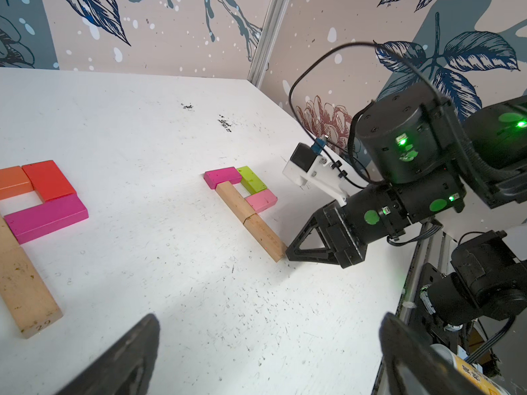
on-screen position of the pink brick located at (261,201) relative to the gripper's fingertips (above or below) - above
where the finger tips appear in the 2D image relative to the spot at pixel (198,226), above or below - below
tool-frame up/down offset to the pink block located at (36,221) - 3.9 cm down
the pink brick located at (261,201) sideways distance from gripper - 1.1 cm left
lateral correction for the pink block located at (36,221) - left
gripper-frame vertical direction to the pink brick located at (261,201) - down
